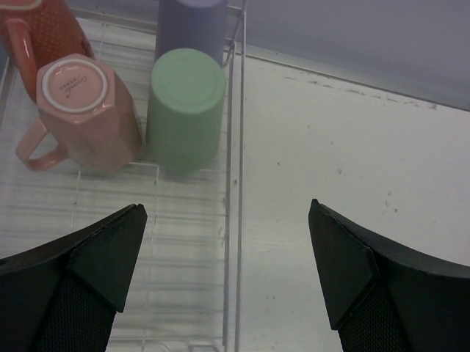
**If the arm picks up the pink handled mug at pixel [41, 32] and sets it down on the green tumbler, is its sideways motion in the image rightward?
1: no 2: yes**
2

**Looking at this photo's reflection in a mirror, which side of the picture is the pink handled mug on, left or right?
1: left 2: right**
2

